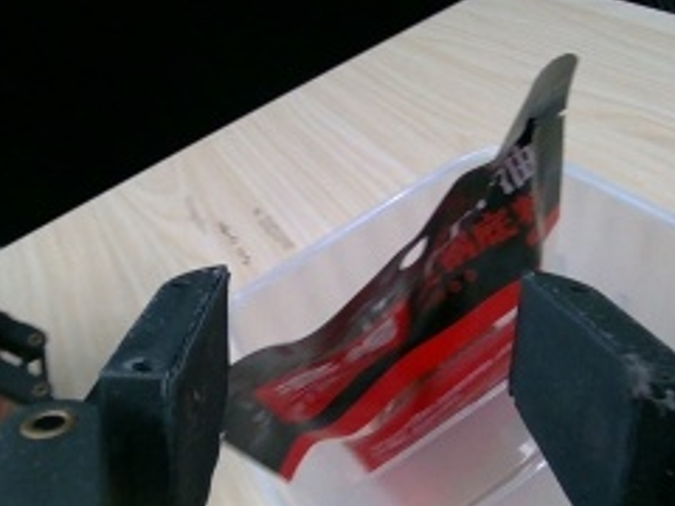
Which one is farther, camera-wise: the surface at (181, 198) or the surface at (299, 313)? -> the surface at (181, 198)
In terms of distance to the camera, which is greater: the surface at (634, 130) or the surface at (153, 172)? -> the surface at (153, 172)
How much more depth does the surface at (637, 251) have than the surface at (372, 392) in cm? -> 3.3 centimeters
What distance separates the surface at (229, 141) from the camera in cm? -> 46.3 centimeters
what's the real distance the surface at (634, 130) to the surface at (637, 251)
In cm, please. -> 19.1 centimeters
